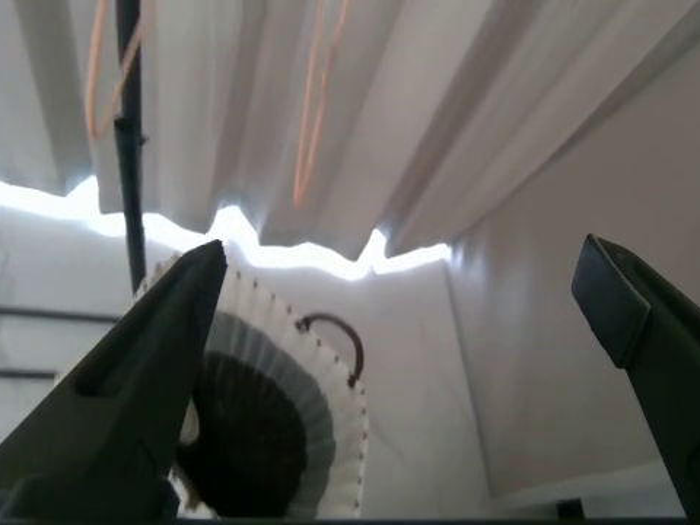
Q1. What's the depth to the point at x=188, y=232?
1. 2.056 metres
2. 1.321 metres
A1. 2

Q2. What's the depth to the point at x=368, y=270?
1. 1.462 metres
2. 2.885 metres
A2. 1

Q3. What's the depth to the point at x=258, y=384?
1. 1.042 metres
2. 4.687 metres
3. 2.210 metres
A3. 1

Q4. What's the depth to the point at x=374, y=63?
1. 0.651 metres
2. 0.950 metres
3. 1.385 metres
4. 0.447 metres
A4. 2

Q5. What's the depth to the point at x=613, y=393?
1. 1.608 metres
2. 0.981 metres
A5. 2

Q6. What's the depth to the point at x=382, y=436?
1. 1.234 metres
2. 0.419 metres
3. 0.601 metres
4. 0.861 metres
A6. 1

